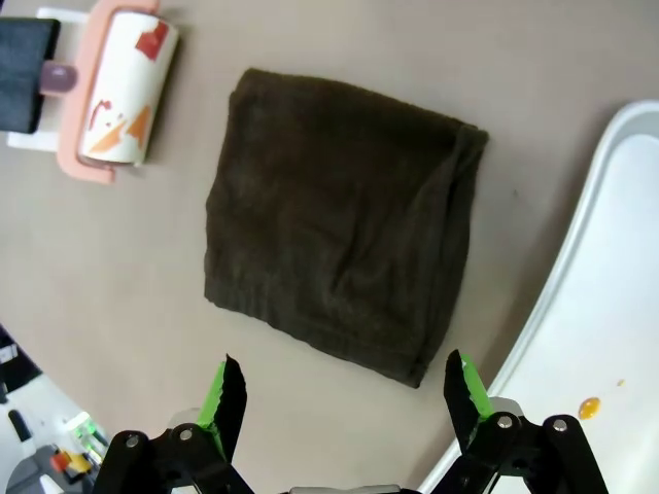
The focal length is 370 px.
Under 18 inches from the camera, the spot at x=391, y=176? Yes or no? yes
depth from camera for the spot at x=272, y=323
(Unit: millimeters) ~239 millimeters
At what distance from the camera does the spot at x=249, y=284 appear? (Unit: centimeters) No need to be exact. ~23 centimeters
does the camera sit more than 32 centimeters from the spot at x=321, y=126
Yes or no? no
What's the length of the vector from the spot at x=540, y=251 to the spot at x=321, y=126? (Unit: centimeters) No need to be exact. ~14 centimeters
